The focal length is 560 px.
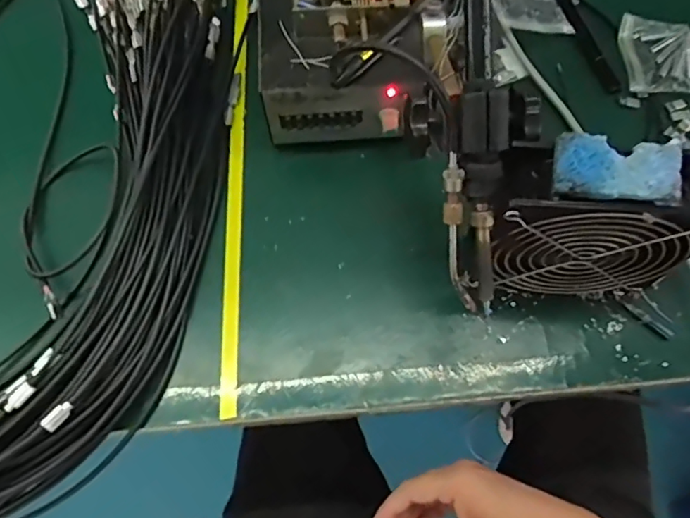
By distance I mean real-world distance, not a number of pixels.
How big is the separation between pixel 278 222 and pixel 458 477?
9.05 inches

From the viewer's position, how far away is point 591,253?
32.2cm

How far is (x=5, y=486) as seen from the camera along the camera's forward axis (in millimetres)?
336

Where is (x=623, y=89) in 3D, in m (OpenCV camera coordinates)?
(0.227, -0.138, 0.444)

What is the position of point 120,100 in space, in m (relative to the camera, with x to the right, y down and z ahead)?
(-0.175, -0.124, 0.442)

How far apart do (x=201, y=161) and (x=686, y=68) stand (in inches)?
15.57

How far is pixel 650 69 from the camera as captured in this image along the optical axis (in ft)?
1.45

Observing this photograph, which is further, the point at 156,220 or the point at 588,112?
the point at 588,112

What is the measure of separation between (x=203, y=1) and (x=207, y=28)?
3.0cm

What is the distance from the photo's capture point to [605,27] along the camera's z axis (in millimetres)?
462

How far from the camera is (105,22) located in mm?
469

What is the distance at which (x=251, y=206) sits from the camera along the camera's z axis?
1.374 feet

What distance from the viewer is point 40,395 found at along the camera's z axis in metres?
0.34

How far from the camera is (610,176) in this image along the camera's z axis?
27.3 centimetres

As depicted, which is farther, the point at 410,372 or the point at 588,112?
the point at 588,112

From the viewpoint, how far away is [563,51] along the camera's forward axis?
455mm

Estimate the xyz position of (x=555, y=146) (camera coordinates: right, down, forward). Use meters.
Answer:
(0.109, -0.058, 0.286)

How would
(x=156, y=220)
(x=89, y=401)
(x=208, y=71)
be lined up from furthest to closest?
(x=208, y=71) → (x=156, y=220) → (x=89, y=401)

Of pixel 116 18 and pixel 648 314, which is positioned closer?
pixel 648 314

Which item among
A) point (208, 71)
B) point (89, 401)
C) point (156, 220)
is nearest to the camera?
point (89, 401)

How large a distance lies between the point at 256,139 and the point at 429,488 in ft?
0.97

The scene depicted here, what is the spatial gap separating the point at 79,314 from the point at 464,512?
29.6 cm

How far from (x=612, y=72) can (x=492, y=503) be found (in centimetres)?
34.9
